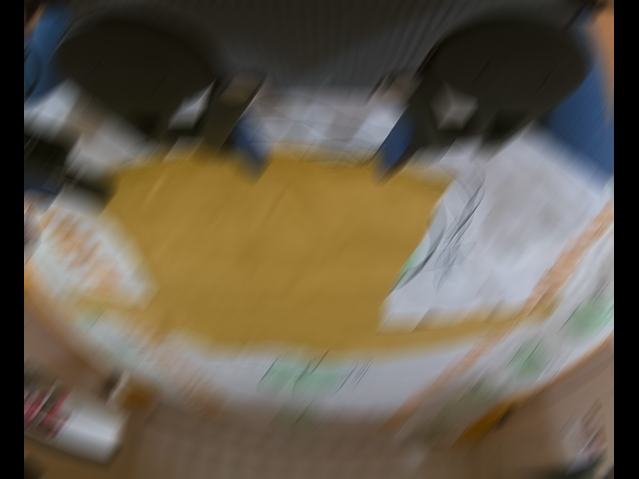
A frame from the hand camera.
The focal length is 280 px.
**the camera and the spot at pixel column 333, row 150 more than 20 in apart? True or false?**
False

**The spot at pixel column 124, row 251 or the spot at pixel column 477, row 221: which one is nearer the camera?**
The spot at pixel column 477, row 221

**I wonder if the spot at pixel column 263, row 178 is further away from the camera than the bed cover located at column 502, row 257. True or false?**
False

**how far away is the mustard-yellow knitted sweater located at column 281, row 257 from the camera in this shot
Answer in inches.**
13.3 in

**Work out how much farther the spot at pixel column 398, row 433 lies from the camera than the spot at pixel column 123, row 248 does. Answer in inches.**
30.0 in

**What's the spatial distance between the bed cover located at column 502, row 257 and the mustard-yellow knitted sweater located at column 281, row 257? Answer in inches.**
11.7 in

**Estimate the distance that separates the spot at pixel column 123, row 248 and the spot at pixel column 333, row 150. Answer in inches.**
13.3 in

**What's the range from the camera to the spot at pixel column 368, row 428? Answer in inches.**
43.1 in

